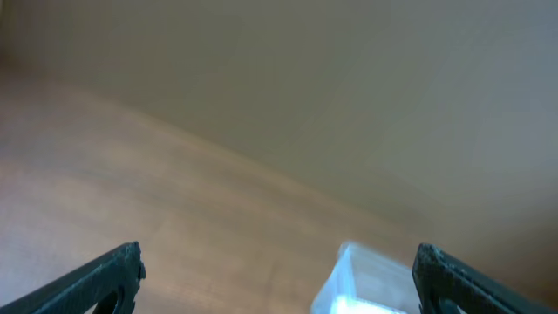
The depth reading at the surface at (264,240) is 44 cm.
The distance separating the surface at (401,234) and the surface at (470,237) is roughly 19 cm.
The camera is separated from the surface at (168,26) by 53 cm.
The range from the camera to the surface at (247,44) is 54 cm.
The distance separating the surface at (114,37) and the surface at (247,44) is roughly 26 cm.
